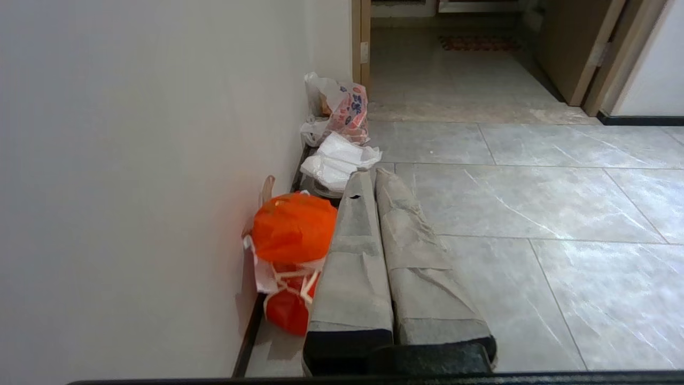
[INFO] the surface at 644,76 distance to camera: 1.45 m
[INFO] the surface at 453,17 distance to camera: 3.03 m
[INFO] the surface at 396,56 distance to camera: 2.47 m
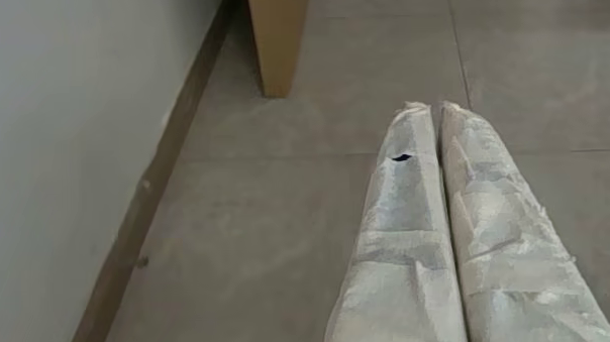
[INFO] the surface at 607,76 distance to camera: 1.41 m
[INFO] the surface at 346,49 distance to camera: 1.61 m
[INFO] the surface at 562,2 distance to camera: 1.72 m
